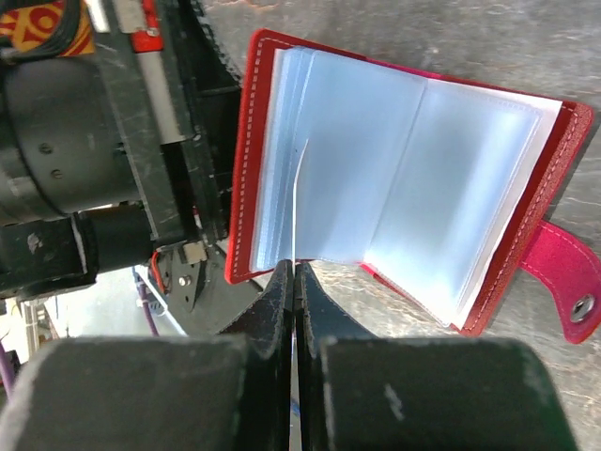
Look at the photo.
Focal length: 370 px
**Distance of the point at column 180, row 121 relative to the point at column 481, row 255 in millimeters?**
127

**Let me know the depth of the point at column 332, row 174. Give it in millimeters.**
156

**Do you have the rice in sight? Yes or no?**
No.

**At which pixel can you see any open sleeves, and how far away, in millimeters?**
column 394, row 179, 171 mm

